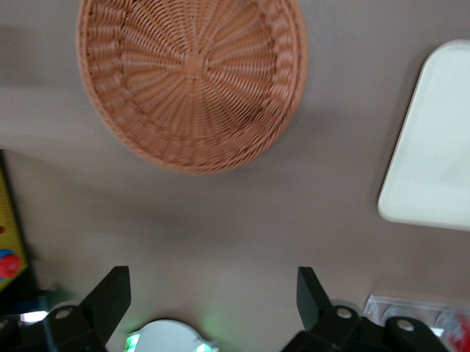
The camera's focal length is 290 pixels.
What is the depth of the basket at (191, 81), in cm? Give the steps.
Actual size ≈ 29.0 cm
Opposite edges: (85, 86), (304, 86)
Apparent size = 304 - 85 = 219 px
Distance from the camera = focal length * actual size / apparent size = 290 * 29.0 / 219 = 38.4 cm
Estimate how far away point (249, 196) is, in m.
0.489
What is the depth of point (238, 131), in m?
0.425
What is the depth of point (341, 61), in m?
0.390
